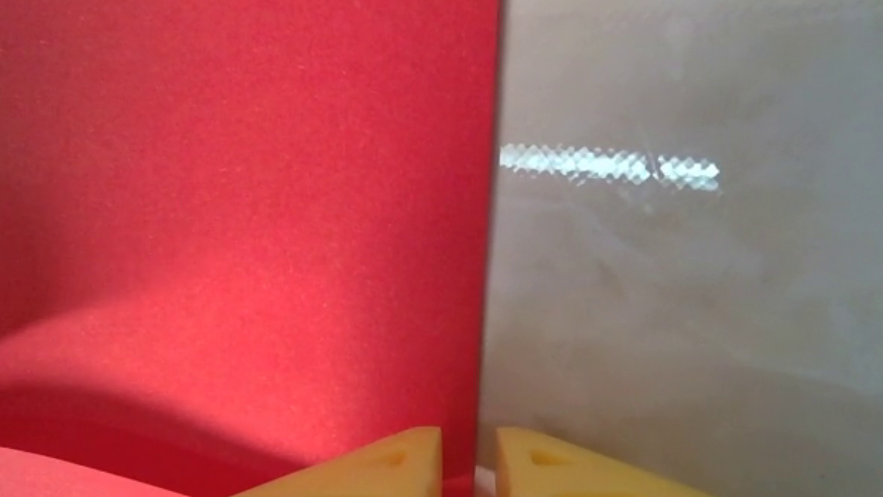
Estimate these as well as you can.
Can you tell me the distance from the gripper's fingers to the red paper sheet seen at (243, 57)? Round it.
8 cm.

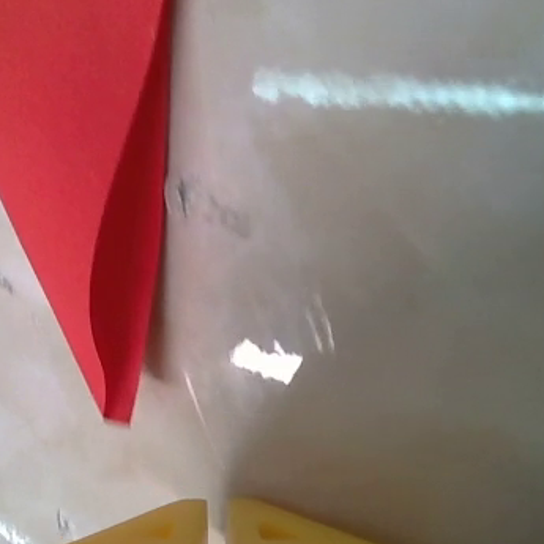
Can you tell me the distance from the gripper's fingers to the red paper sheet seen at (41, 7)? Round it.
8 cm.

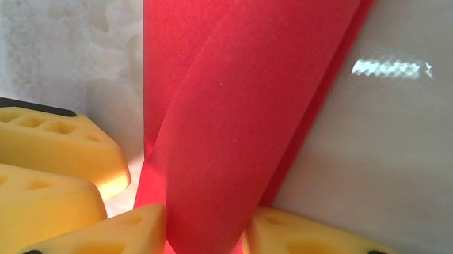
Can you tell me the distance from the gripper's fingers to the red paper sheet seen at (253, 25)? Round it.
6 cm.

